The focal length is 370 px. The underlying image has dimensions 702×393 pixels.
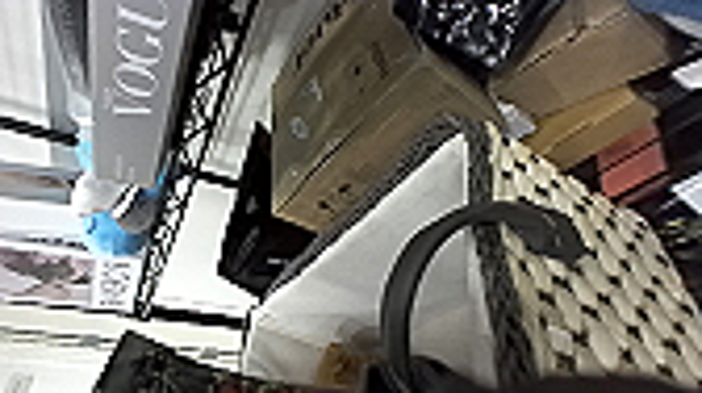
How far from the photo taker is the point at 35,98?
67.9 cm

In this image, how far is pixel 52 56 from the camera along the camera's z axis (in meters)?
0.616

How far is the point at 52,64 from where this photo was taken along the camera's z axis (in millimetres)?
628
